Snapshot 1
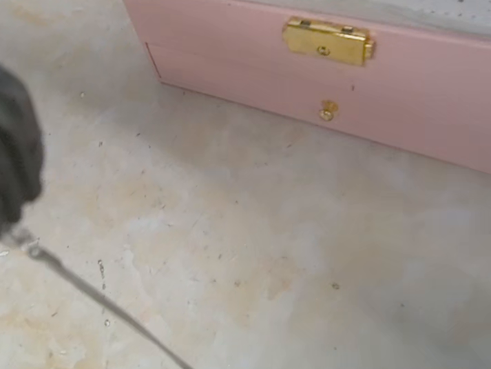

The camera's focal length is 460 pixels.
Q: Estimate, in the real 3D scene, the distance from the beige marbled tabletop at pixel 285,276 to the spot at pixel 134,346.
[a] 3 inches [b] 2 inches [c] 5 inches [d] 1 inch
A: a
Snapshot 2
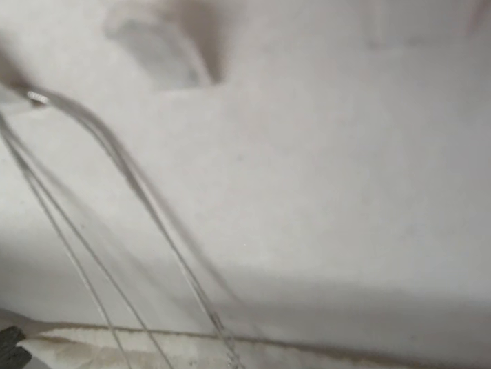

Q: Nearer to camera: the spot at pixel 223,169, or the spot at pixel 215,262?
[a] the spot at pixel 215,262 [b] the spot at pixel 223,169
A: b
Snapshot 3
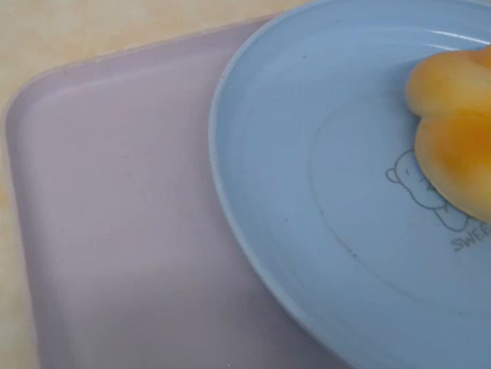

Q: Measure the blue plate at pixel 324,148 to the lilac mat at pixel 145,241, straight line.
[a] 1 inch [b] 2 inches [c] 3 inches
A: c
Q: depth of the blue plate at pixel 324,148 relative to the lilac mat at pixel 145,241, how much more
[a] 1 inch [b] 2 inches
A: a
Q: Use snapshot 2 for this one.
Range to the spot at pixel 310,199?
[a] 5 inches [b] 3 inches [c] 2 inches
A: b
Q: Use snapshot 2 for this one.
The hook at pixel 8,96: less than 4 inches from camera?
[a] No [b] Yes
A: b
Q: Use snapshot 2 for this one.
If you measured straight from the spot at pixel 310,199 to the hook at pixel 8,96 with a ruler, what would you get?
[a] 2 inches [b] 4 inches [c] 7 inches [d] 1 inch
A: a
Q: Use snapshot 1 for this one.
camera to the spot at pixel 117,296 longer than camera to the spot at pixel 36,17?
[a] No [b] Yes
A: a
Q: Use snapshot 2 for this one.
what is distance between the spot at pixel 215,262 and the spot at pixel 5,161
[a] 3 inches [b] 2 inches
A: b
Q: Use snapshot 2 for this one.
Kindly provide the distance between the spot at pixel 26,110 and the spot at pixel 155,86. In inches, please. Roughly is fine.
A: 1 inch
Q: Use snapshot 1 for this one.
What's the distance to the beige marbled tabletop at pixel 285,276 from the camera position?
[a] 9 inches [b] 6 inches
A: a
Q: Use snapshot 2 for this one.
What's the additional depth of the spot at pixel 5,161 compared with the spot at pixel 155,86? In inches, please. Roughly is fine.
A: 1 inch
